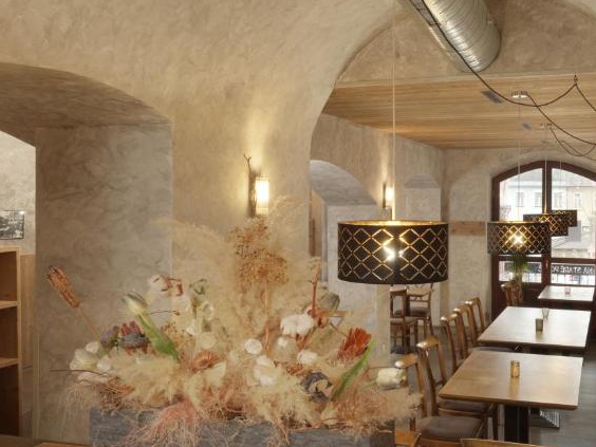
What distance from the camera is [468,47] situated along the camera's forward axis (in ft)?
14.7

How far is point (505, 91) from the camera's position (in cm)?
611

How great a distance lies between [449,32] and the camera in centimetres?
413

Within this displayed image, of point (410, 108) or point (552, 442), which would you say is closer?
point (552, 442)

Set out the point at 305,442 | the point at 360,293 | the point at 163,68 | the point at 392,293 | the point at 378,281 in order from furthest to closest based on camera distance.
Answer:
the point at 392,293
the point at 360,293
the point at 163,68
the point at 378,281
the point at 305,442

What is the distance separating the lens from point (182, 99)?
406 cm

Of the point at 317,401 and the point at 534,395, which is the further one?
the point at 534,395

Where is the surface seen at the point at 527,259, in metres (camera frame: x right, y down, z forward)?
(3.77, 0.59, 11.82)

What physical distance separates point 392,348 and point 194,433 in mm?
8555

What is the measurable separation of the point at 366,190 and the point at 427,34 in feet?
10.5

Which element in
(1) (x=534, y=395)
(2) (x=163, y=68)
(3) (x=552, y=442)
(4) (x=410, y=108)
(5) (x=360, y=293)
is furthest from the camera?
(5) (x=360, y=293)

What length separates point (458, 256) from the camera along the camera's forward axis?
487 inches

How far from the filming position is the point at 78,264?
4.23 meters

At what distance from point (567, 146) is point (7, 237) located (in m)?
7.74

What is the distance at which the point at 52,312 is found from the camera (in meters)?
4.28

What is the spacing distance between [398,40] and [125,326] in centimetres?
390

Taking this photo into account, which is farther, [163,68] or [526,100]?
[526,100]

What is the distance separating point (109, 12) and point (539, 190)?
990cm

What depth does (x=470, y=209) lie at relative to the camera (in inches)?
480

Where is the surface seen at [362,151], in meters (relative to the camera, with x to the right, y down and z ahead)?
(0.74, -0.81, 8.35)

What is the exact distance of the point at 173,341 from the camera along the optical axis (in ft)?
6.76

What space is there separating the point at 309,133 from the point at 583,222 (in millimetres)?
7277

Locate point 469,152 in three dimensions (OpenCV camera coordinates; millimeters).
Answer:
(2866, -1182, 12154)
